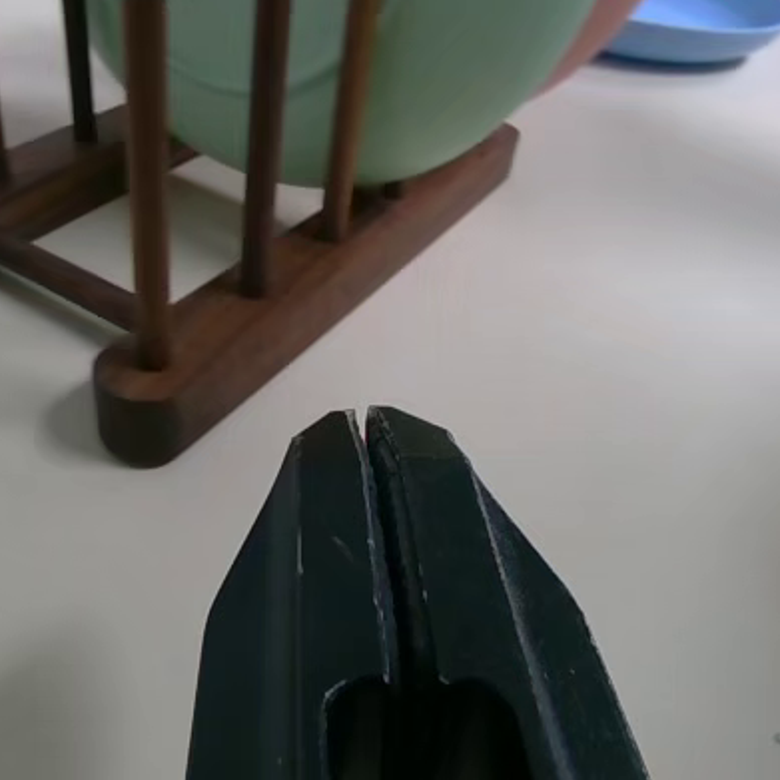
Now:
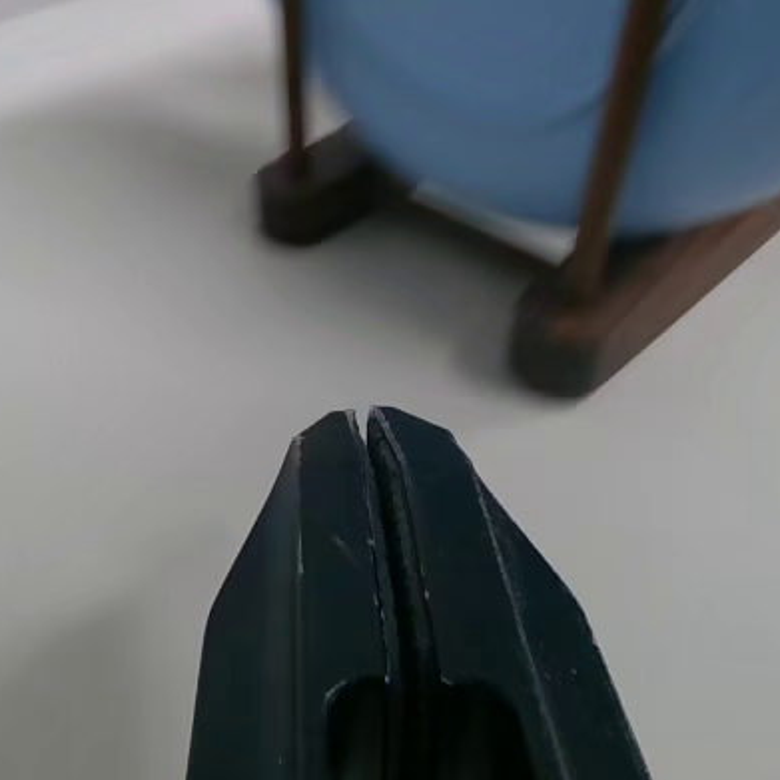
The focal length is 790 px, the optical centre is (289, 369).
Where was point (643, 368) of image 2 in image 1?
[247, 422]
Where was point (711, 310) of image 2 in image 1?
[320, 357]
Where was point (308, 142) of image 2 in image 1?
out of view
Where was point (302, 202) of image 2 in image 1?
out of view
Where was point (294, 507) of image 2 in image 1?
on the gripper
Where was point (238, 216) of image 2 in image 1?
out of view
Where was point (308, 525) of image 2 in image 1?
on the gripper
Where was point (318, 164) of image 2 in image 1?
out of view
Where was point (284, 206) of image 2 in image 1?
out of view
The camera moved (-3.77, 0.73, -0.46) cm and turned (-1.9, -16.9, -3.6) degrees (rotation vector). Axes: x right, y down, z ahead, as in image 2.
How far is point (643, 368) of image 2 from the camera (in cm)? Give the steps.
Match in image 1: (247, 422)
Lens distortion: small
With the camera's turn undone = (247, 422) rotated by (1.9, 16.9, 3.6) degrees = (481, 401)
Shift in x = 481 - 643 = -162 px
Pixels from centre = 481 - 289 = 192 px
Depth = (focal length · move right - pixels from centre · move ahead) / shift = (790 · (-3.77) - 192 · (-0.46)) / (-162) = (-2978.3 - (-88.32)) / (-162) = -2889.98 / (-162) = 17.8 cm
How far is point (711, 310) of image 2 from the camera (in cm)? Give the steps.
Match in image 1: (320, 357)
Lens distortion: small
With the camera's turn undone = (320, 357) rotated by (1.9, 16.9, 3.6) degrees = (565, 339)
Shift in x = 565 - 711 = -146 px
Pixels from centre = 565 - 289 = 276 px
Depth = (focal length · move right - pixels from centre · move ahead) / shift = (790 · (-3.77) - 276 · (-0.46)) / (-146) = (-2978.3 - (-126.96)) / (-146) = -2851.34 / (-146) = 19.5 cm
